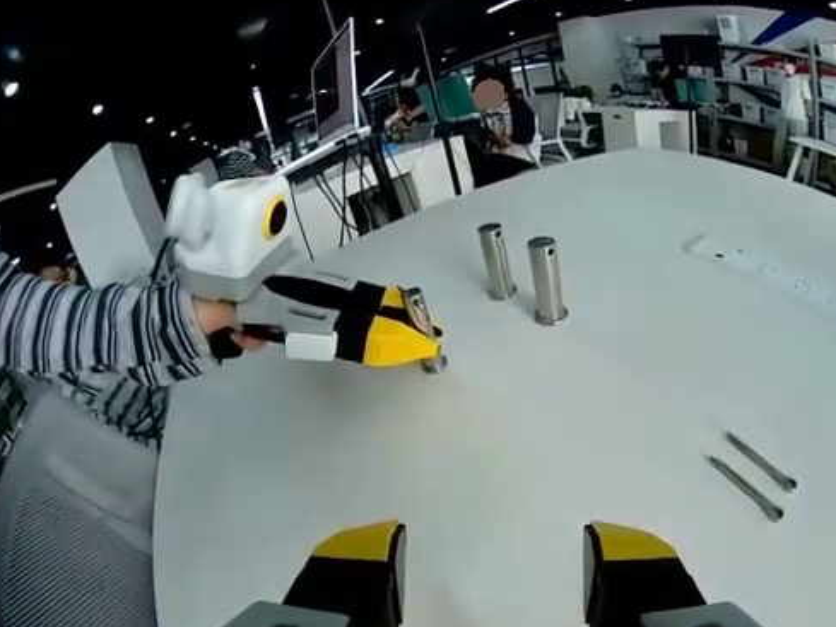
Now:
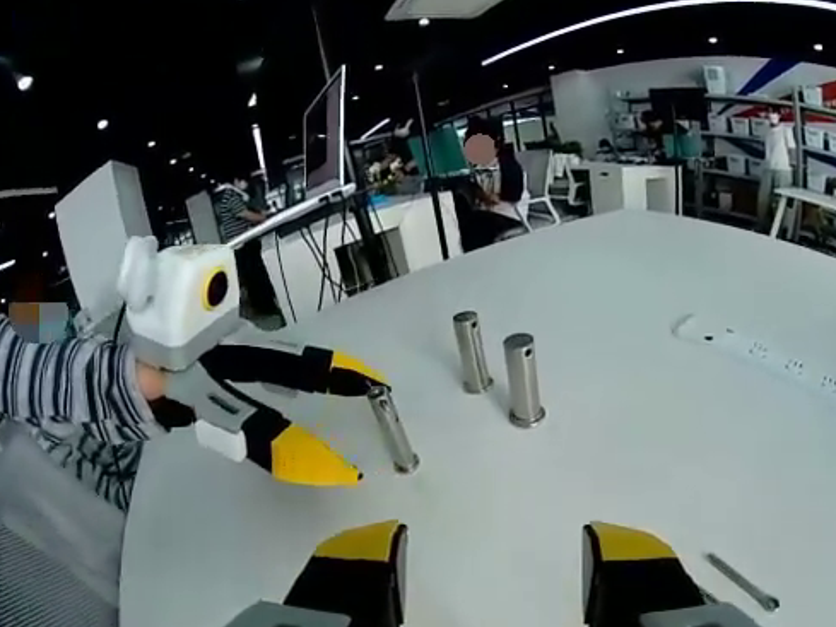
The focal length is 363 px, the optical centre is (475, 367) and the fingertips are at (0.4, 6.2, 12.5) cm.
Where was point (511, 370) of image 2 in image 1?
[535, 271]
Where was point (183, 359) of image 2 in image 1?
[246, 289]
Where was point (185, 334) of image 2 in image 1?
[247, 264]
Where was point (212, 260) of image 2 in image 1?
[272, 190]
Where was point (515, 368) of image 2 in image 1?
[539, 268]
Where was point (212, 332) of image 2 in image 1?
[270, 261]
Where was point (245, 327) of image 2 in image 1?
[296, 256]
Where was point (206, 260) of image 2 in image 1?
[265, 191]
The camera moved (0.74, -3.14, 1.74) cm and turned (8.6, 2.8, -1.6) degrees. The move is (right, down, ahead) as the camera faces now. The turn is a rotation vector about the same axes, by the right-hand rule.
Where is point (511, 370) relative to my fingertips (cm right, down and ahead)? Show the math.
In image 1: (535, 271)
Lens distortion: too large to triangulate
Depth by eye: about 23.3 cm
Right of the camera = (x - centre x) * depth / focal length = (511 - 475) * 23.3 / 363 = 2.3 cm
Down from the camera = (y - centre y) * depth / focal length = (370 - 367) * 23.3 / 363 = 0.2 cm
Offset = (right, down, depth) - fingertips = (2.3, 0.2, 23.3) - (0.4, 6.2, 12.5) = (1.9, -6.0, 10.8) cm
Would the fingertips close on that exact spot? no
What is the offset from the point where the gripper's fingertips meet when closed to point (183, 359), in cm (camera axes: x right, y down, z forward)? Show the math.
In image 1: (246, 289)
Lens distortion: too large to triangulate
Depth by eye: about 15.8 cm
Right of the camera: about -16.8 cm
Down from the camera: about -0.5 cm
Offset = (right, down, depth) - fingertips = (-16.8, -0.5, 15.8) - (0.4, 6.2, 12.5) = (-17.2, -6.7, 3.3) cm
Would the fingertips close on that exact spot? no
